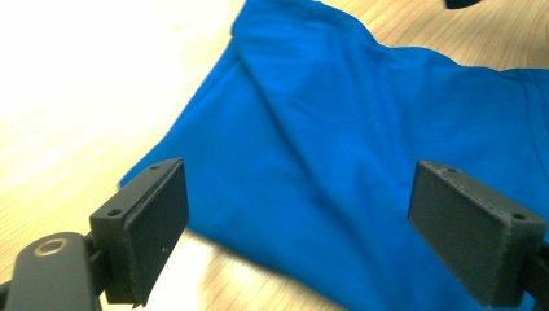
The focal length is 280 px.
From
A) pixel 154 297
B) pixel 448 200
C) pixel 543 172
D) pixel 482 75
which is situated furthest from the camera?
pixel 482 75

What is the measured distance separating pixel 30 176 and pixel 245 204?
116 millimetres

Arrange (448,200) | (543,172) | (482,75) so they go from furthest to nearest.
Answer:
(482,75)
(543,172)
(448,200)

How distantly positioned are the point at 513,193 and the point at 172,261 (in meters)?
0.155

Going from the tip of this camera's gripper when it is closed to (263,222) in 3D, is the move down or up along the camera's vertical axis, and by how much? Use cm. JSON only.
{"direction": "down", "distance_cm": 2.4}

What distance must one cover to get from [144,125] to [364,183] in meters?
0.128

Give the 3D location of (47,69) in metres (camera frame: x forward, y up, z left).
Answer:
(0.193, 0.059, 0.157)

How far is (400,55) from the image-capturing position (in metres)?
0.195

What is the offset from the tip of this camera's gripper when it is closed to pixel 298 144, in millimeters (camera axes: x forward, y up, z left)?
(38, 12, -3)

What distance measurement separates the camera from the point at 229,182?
0.141 m

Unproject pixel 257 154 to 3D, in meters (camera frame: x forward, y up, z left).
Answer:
(0.152, 0.000, 0.009)

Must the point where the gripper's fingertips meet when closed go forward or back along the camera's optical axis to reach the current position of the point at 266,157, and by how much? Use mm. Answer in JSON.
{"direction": "forward", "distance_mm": 39}

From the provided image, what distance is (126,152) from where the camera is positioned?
0.507 ft

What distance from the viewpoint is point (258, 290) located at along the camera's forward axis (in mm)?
117

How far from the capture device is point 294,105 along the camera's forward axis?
0.546 feet

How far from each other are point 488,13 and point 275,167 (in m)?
0.229

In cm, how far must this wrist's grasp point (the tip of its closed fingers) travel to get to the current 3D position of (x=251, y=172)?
4.0

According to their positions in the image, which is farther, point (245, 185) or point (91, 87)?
point (91, 87)

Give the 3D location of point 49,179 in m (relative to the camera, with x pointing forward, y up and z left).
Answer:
(0.146, -0.013, 0.117)

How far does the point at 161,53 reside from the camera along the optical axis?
0.201 meters

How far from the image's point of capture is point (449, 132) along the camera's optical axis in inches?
6.21

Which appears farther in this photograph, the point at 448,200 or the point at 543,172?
the point at 543,172

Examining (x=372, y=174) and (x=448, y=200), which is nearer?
(x=448, y=200)

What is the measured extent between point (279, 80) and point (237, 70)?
0.030m

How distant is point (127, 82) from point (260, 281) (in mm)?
152

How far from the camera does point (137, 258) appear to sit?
0.063m

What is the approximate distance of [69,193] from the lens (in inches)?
5.55
